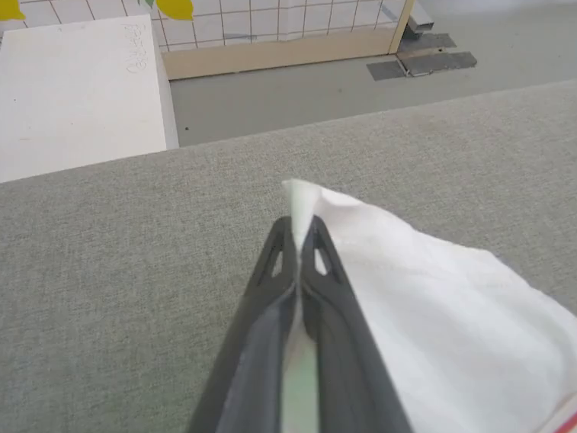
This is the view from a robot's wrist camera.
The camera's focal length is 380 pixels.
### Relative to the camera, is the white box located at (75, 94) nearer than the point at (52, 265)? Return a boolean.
False

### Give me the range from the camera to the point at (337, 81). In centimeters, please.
About 74.0 cm.

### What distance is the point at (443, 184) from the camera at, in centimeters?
About 19.6 cm.

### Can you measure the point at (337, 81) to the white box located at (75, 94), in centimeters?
About 47.4 cm.

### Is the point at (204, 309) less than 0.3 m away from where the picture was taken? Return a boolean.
True

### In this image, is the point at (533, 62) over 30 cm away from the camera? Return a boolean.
True

